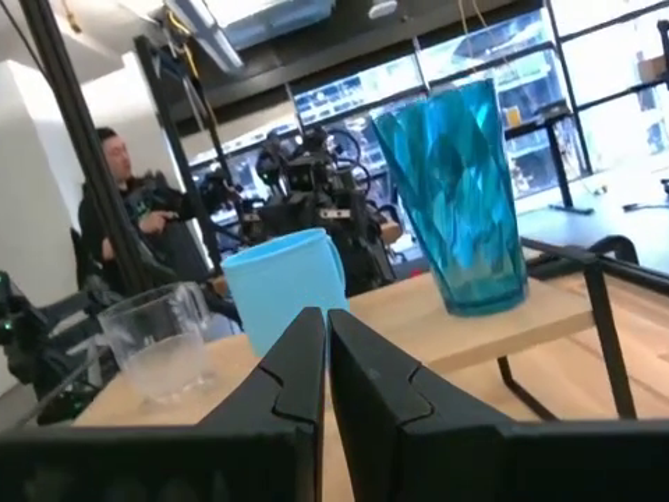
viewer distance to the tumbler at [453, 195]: 31.7 centimeters
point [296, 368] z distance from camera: 7.4 centimeters
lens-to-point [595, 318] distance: 29.6 centimeters
